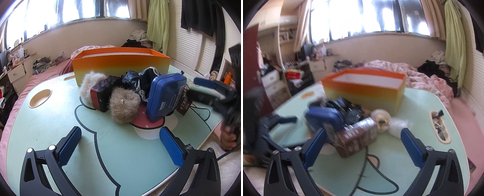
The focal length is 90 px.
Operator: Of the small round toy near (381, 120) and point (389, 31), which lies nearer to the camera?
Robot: The small round toy near (381, 120).
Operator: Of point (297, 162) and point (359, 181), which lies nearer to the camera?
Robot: Point (297, 162).
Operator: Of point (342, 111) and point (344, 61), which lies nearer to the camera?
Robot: Point (342, 111).
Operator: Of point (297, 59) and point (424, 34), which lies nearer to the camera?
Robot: Point (424, 34).
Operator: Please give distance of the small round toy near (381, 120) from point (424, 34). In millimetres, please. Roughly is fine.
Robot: 1532 millimeters.
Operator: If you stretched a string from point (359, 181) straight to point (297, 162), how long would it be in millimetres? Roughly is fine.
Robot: 88 millimeters.
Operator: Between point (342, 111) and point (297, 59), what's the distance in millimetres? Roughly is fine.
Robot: 2268 millimeters.
